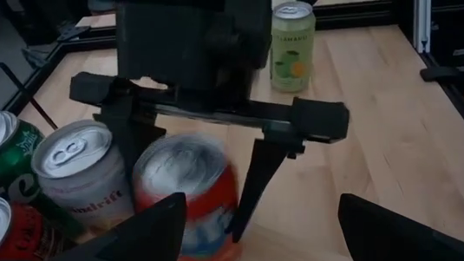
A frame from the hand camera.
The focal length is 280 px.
Distance from the claw tips to the green can at column 1, row 139 is estimated at 0.215m.
The along-axis distance from the fingertips to the red cylindrical aluminium can at column 7, row 233 works out to 0.037m.
For the fingers to point right at the red cylindrical aluminium can at column 7, row 233, the wrist-cam view says move down.
